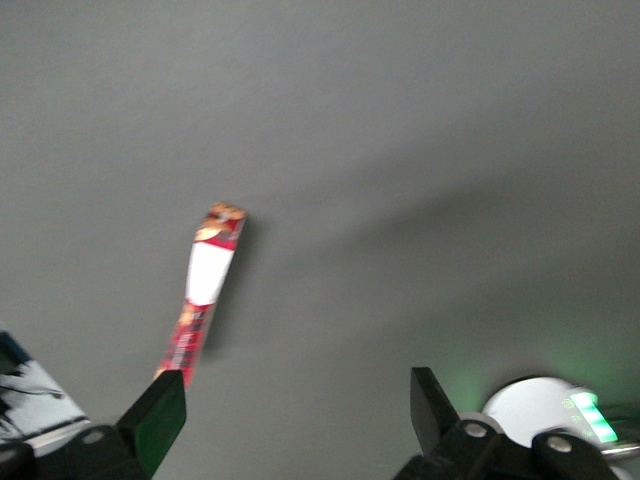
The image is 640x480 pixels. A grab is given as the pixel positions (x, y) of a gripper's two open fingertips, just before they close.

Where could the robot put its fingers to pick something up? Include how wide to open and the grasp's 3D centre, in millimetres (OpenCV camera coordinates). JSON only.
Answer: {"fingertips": [[183, 287], [224, 299]], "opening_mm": 52, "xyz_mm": [-147, 60, 480]}

